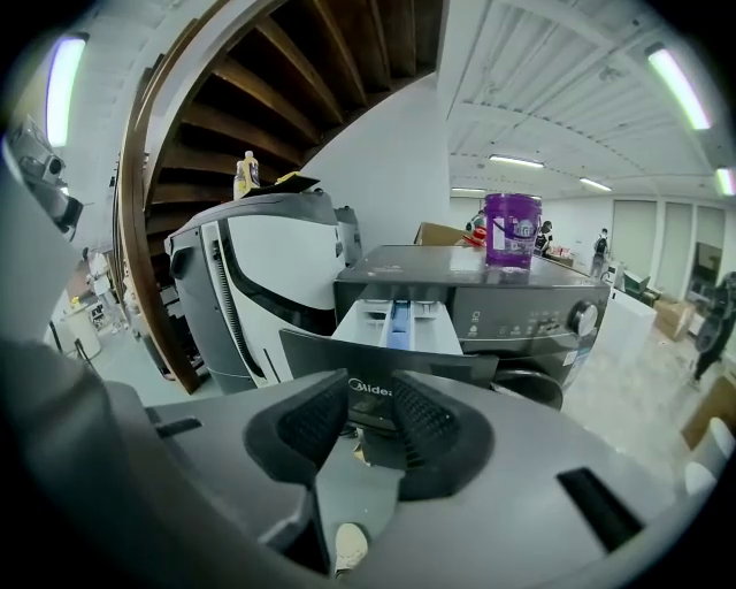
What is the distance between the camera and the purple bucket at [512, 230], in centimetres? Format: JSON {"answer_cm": 35.4}
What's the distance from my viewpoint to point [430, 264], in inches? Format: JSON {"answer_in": 14.7}
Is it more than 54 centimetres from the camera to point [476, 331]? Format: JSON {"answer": false}
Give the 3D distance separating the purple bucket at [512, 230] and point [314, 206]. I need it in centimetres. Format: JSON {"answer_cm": 57.3}
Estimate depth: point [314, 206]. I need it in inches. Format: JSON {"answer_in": 20.3}
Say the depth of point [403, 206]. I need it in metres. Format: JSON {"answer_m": 1.505}
